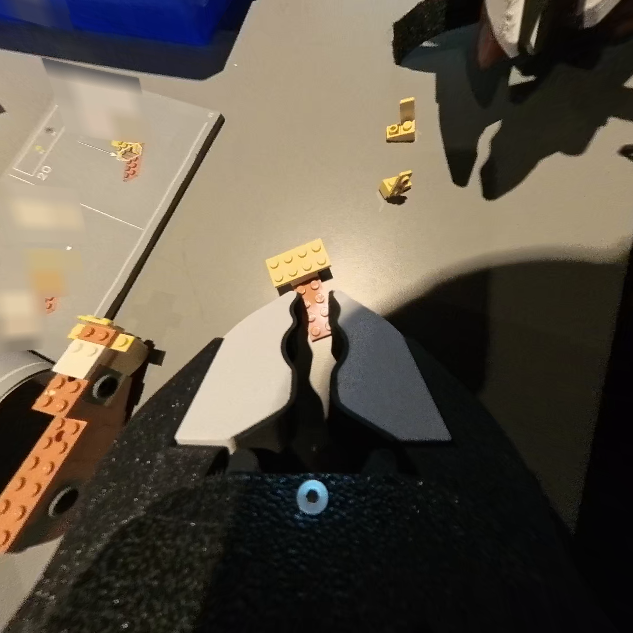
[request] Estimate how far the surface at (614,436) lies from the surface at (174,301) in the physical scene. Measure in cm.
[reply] 23.1 cm
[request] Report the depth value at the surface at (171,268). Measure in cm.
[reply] 16.1 cm
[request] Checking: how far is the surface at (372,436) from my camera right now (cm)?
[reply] 6.5 cm
